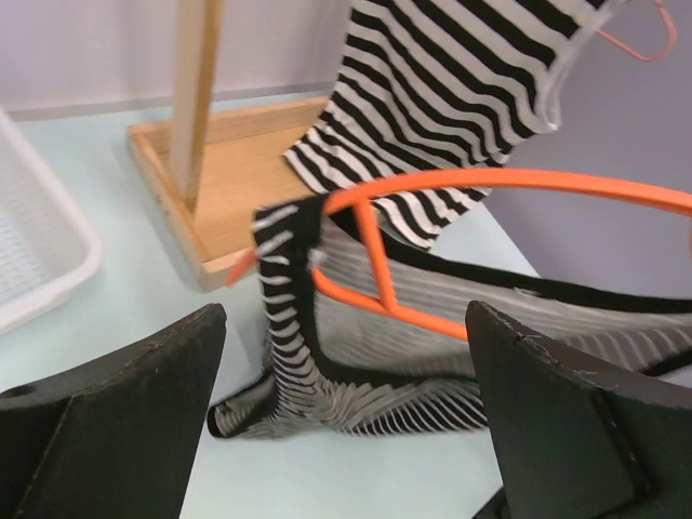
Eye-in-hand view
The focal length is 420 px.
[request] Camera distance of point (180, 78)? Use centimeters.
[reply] 39.8 centimeters.
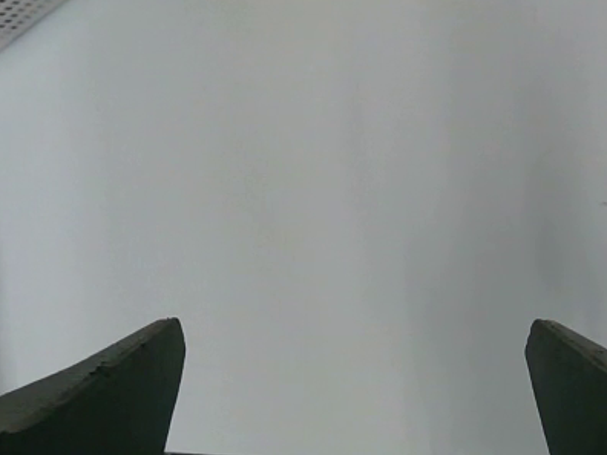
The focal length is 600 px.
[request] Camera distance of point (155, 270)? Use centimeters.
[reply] 53.3 centimeters.
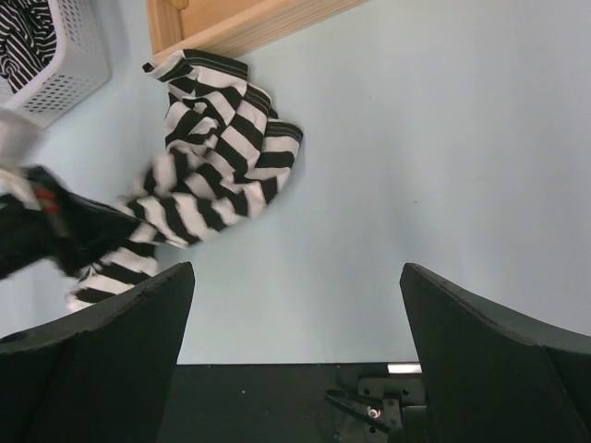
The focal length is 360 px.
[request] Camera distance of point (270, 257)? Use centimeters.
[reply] 44.1 centimeters.
